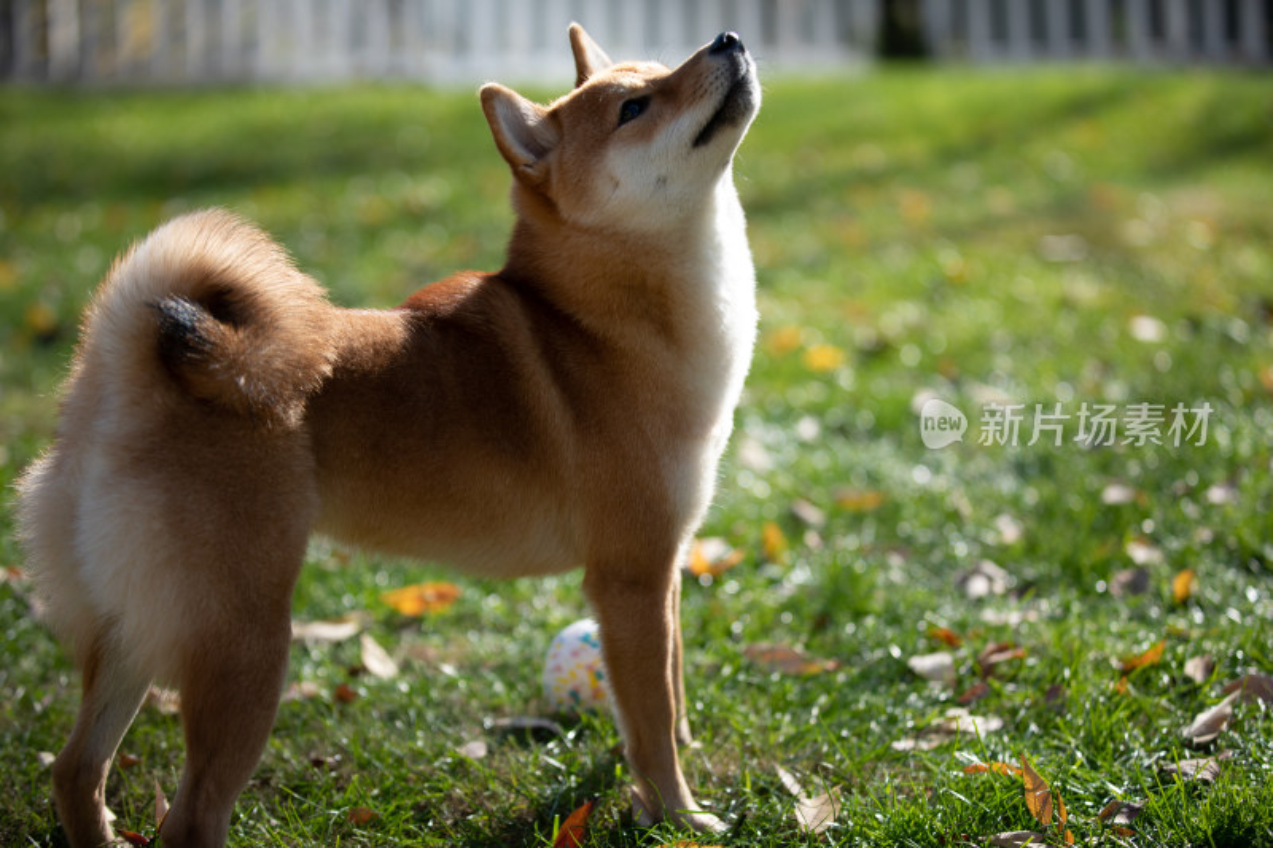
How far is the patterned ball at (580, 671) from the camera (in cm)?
349.0
